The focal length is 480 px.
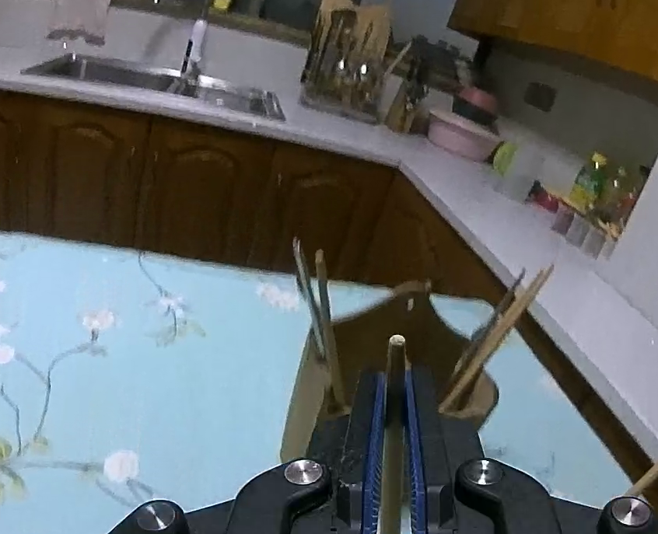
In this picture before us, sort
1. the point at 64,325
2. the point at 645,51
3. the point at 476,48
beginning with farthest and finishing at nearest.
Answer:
the point at 476,48 > the point at 645,51 > the point at 64,325

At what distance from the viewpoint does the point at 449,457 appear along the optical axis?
8.4cm

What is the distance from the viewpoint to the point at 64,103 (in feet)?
3.595

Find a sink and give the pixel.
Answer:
(154, 79)

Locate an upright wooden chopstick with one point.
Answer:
(390,525)

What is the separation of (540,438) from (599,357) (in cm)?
19.9

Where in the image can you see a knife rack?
(346, 58)

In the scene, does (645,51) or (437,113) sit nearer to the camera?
(645,51)

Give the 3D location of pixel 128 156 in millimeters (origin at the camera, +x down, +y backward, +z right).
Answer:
(-296, -1214, -555)

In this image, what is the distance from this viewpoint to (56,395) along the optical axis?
381 millimetres

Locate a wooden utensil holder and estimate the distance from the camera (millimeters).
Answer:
(303,393), 351 millimeters

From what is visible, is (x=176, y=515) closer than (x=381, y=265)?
Yes

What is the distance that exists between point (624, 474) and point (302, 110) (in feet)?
4.636

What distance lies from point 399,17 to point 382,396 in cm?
202.4

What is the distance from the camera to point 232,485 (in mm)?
366

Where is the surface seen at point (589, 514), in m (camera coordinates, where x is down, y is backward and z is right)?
(0.044, -0.066, 0.044)

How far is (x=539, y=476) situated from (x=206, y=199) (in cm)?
112.7

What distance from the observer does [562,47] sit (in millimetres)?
1107

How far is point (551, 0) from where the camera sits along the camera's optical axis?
116.1 centimetres

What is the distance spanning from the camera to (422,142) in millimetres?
1699

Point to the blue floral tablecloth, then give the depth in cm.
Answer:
[61, 410], 36.8 cm

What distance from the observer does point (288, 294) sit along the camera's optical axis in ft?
2.129
